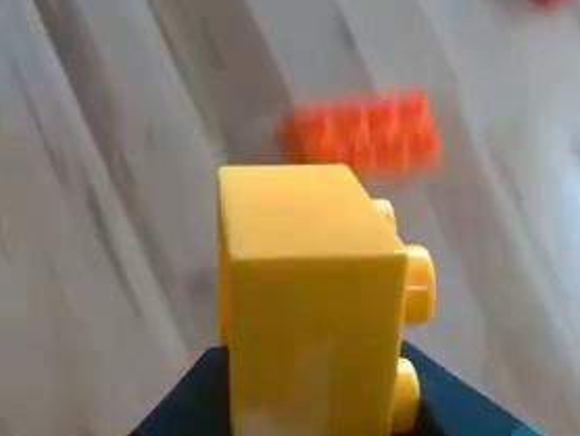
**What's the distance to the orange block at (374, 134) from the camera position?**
278 mm.

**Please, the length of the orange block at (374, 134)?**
66 mm.

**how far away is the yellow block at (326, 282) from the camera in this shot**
78 mm.

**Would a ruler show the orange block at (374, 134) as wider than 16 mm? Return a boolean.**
True

